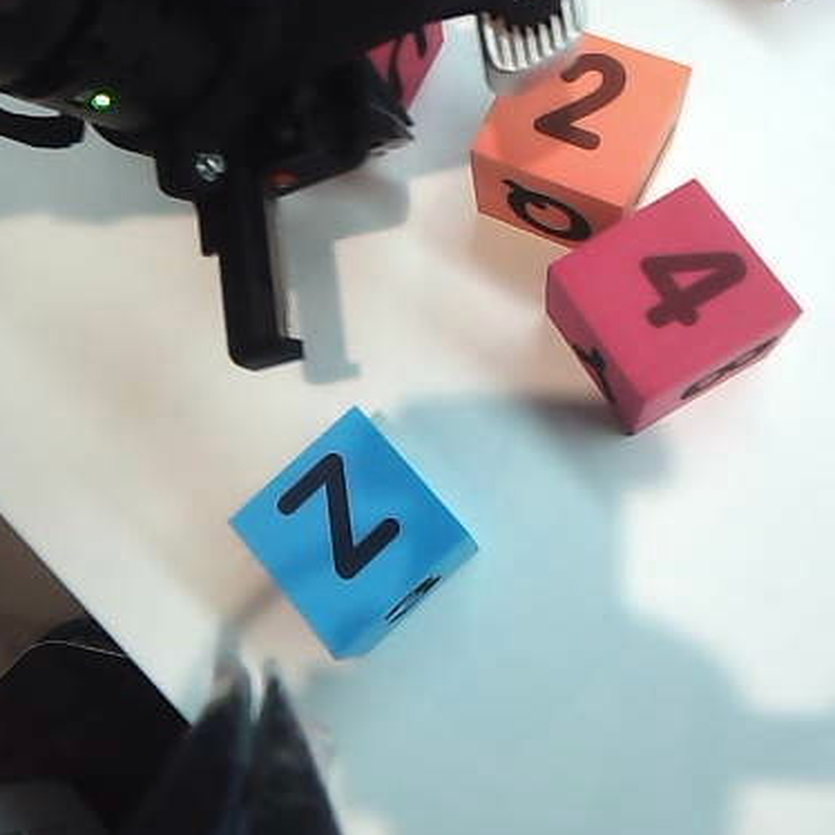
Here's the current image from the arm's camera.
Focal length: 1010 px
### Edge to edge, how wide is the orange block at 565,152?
~5.2 cm

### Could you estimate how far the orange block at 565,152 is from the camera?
~30.7 cm

